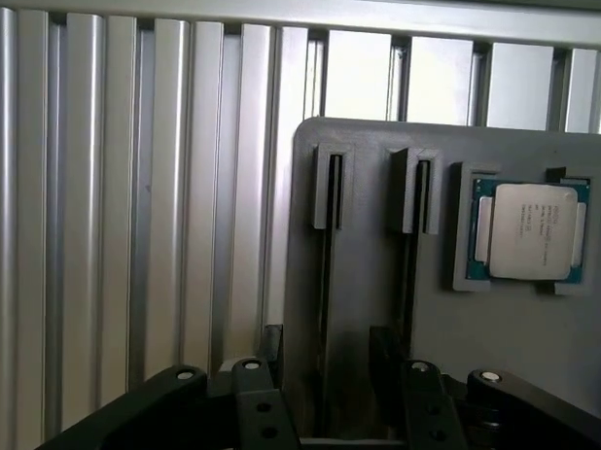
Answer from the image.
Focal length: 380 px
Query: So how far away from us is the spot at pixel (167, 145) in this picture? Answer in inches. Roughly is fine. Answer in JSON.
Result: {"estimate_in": 7}
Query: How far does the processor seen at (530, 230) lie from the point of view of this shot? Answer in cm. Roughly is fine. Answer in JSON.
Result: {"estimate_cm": 17}
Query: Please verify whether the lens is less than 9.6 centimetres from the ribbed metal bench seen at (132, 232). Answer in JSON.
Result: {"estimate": false}
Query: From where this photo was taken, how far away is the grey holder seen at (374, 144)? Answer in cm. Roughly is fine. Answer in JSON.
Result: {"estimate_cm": 18}
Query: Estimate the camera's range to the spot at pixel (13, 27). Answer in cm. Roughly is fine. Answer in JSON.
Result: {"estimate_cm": 17}
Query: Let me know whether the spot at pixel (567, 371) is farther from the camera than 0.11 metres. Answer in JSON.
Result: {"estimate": true}
